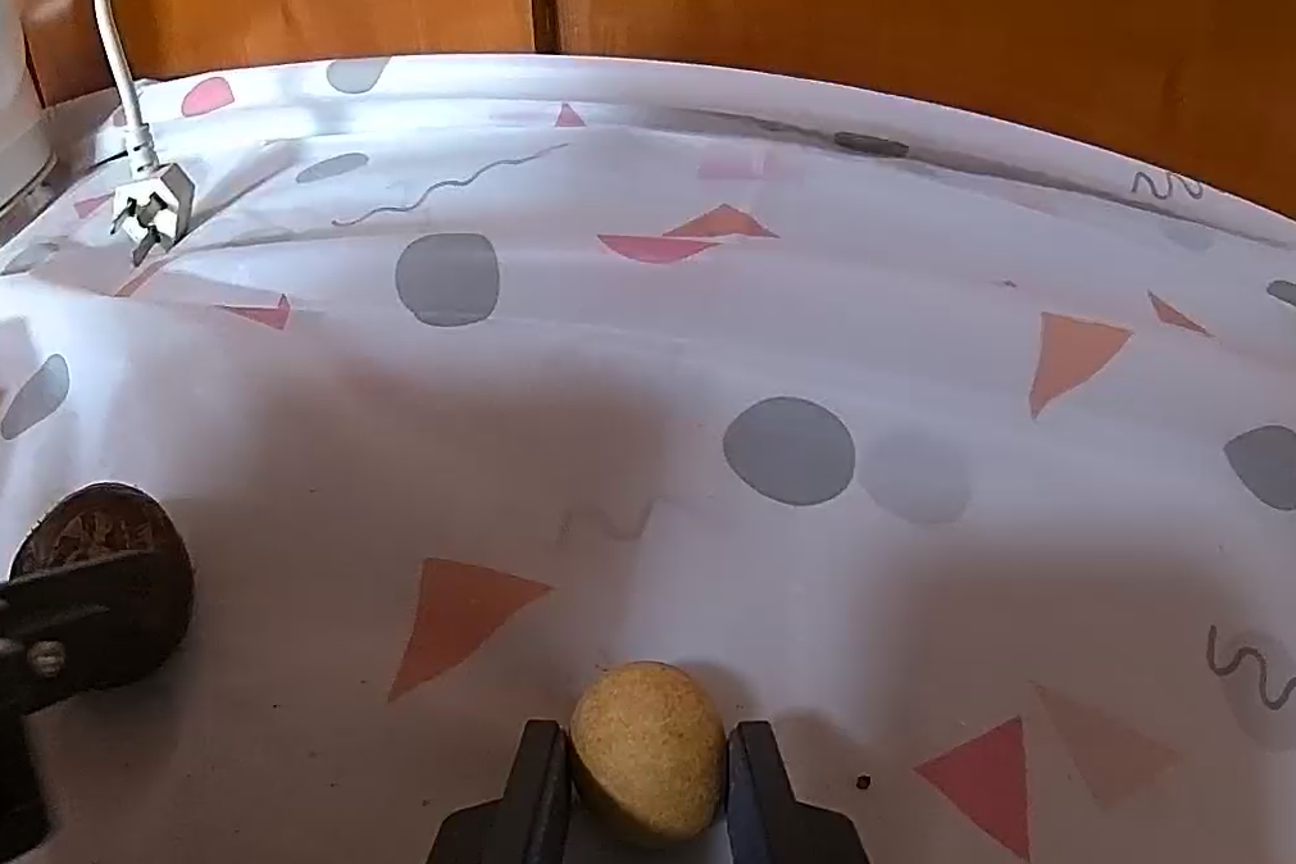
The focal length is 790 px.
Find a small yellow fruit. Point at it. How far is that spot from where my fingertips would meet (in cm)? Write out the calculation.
Where the fingertips would meet: at (650, 752), depth: about 12.9 cm
Small yellow fruit: at (648, 749), depth: about 10.9 cm
Ahead = object depth - fingertip depth = 10.9 - 12.9 = -2.0 cm
Right of the fingertips: about -0.1 cm
Down from the fingertips: about -0.6 cm
Total distance = sqrt(ahead^2 + right^2 + down^2) = sqrt((-2.0)^2 + (-0.1)^2 + (-0.6)^2) = 2.1 cm
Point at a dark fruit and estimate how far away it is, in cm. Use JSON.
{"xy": [107, 537], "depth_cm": 12.9}
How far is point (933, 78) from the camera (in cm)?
27.0
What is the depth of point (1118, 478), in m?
0.172
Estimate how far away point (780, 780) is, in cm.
10.1
